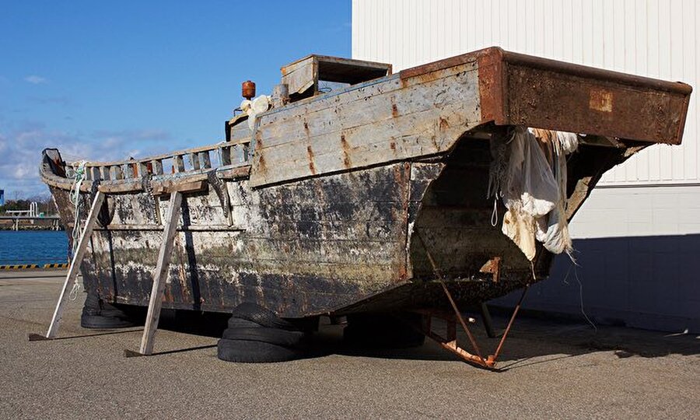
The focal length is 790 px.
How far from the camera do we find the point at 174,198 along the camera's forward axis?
905cm

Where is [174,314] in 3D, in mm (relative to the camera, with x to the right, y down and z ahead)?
(-2625, 1566, 11891)

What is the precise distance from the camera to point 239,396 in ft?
21.5

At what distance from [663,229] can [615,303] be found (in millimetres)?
1300

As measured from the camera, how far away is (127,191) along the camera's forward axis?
10438 millimetres

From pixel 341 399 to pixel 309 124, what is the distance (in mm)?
2670

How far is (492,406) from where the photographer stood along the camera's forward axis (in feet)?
20.5

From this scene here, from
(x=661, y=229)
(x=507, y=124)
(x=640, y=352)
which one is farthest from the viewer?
(x=661, y=229)

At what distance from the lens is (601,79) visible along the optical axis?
668cm

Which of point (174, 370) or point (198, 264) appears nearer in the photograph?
point (174, 370)

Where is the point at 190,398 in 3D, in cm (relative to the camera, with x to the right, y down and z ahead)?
(-131, 154, 649)

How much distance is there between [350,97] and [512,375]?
306 cm

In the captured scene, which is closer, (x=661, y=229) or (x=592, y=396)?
(x=592, y=396)

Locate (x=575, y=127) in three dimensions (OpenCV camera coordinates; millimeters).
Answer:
(1871, -679, 6578)

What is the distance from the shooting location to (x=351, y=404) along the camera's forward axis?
627cm

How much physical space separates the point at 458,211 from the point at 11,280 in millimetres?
17241

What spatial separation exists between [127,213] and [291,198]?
3.54 m

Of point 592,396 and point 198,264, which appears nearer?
point 592,396

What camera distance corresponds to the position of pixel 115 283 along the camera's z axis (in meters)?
11.0

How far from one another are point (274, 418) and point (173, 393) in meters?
1.30

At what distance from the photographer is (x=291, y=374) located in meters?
7.52

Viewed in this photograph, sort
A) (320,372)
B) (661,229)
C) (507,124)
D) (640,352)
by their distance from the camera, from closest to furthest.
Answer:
(507,124) < (320,372) < (640,352) < (661,229)

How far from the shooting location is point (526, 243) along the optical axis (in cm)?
710
